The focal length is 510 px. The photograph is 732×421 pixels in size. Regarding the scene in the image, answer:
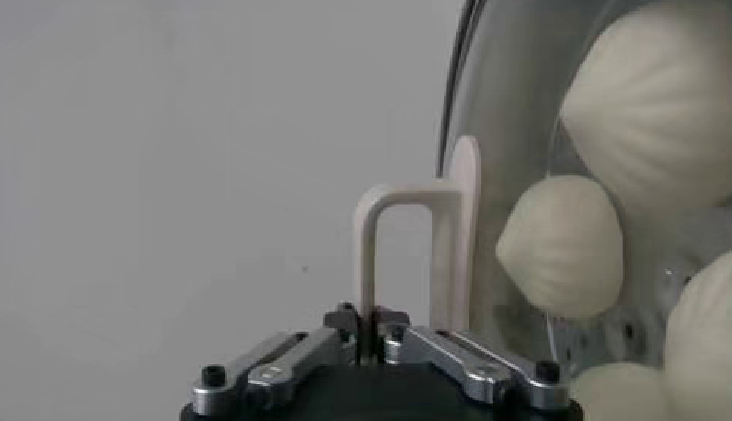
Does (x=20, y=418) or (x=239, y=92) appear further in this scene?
(x=20, y=418)

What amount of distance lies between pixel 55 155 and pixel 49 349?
0.206 m

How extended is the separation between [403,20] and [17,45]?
0.376 metres

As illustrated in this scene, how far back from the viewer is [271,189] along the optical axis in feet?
1.634

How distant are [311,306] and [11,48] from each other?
39.2cm

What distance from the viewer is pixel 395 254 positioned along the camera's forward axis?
520 millimetres

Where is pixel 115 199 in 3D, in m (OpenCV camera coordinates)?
(-0.253, -0.011, 0.493)

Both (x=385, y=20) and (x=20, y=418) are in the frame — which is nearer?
(x=385, y=20)

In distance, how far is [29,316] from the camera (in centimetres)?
50.7

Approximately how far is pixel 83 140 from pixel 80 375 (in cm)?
25.0

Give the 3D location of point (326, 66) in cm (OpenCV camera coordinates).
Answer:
(-3.8, -13.8, 48.2)

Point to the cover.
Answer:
(518, 97)

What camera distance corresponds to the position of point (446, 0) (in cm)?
47.8

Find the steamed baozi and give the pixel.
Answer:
(671,97)

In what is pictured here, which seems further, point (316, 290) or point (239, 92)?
point (316, 290)

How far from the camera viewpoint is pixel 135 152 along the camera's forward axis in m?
0.485

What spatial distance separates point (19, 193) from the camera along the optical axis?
0.488 meters

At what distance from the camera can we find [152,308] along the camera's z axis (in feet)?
1.675

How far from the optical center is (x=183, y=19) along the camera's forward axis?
46.5cm
